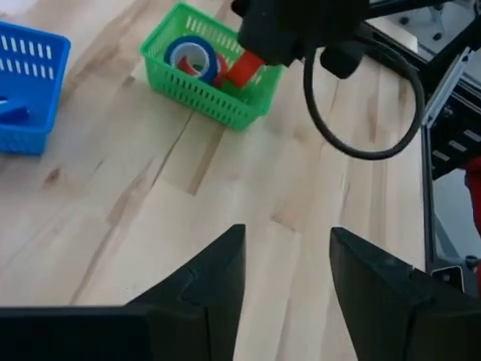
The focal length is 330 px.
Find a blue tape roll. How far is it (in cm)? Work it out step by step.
Location: (190, 46)
Opposite edges: (170, 43), (218, 67)
Size in the image = √((218 − 170)² + (67 − 43)²) = 54 px
True size ≈ 6.4 cm
Depth = focal length × true size / size in the image = 330 × 6.4 / 54 = 39.1 cm
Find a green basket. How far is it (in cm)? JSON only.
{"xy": [230, 100], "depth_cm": 39.1}
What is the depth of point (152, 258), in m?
0.340
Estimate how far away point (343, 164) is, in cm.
52.5
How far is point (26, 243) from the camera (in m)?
0.299
